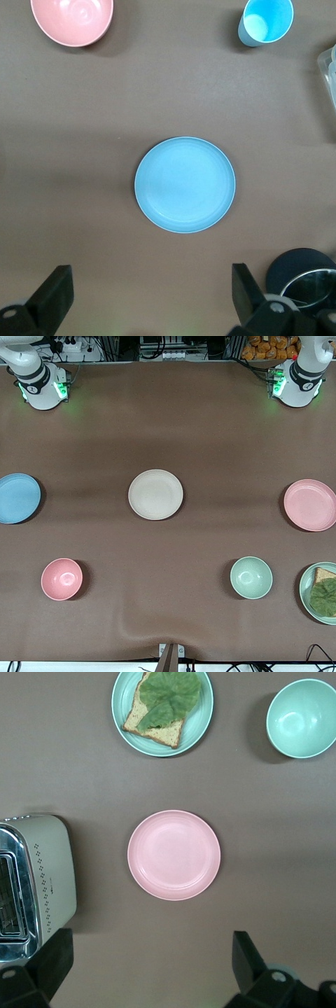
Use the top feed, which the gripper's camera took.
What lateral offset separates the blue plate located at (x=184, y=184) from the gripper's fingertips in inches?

1.7 inches right

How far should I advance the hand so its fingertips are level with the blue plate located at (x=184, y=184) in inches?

15.4 inches

